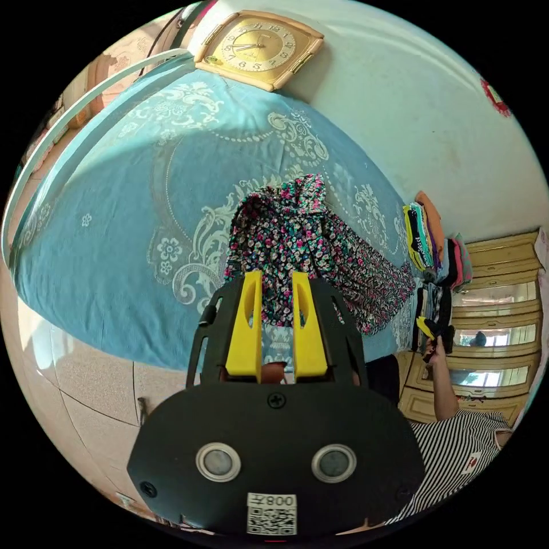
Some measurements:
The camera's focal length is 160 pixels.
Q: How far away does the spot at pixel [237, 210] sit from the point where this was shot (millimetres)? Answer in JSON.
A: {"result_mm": 255}
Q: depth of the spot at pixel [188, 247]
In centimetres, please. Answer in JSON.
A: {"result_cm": 24.3}
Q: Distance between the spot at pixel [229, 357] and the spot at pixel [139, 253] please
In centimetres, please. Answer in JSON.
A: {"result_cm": 24.7}
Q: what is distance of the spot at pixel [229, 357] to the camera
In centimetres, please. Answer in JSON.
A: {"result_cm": 6.6}
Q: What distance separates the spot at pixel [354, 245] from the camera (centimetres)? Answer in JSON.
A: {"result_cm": 46.3}
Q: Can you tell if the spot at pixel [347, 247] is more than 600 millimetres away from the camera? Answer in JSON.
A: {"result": false}
